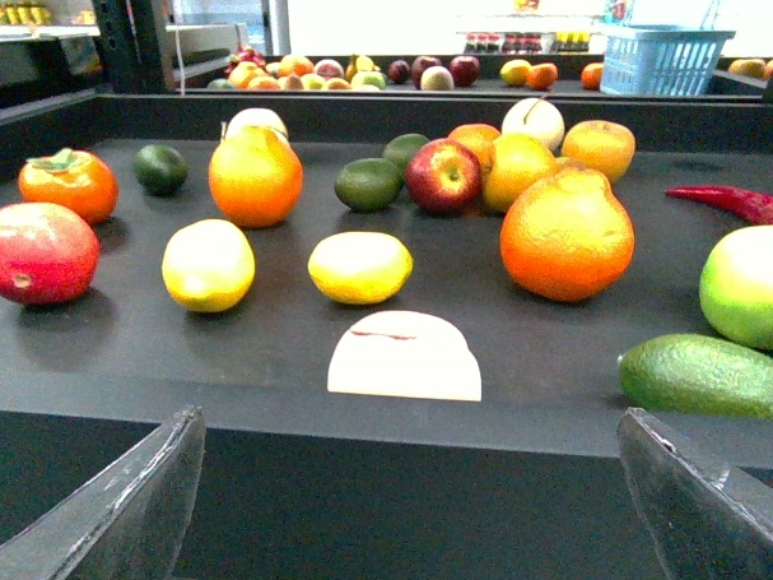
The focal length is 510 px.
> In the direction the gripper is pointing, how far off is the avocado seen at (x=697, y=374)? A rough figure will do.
Approximately 12 centimeters.
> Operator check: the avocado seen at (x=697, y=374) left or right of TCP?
Right, judging by the image.
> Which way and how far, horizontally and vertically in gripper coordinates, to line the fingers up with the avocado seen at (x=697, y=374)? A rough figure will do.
It's 15 centimeters to the right and 8 centimeters down.
